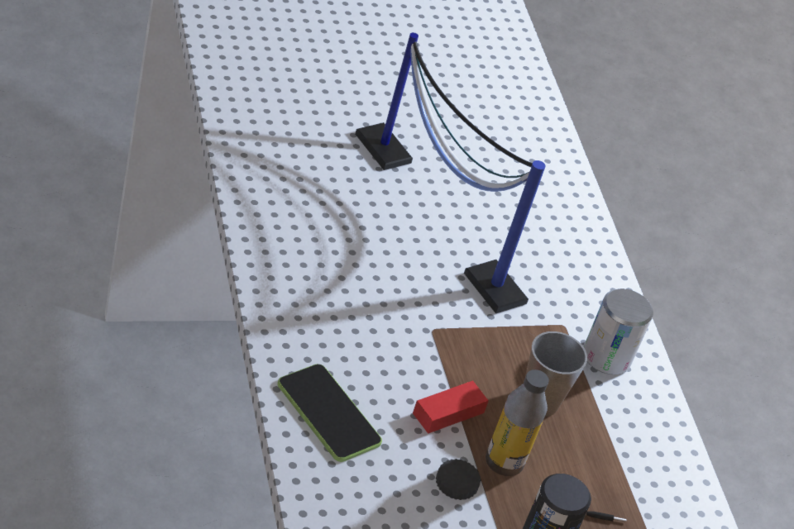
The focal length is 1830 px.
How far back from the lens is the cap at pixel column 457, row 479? 2.42 m
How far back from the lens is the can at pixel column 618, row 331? 2.57 m
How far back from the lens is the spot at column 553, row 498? 2.28 m
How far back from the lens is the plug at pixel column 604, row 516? 2.43 m
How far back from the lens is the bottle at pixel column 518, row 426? 2.39 m
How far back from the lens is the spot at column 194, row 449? 3.59 m
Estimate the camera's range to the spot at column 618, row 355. 2.60 m
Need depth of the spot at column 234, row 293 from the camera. 2.60 m
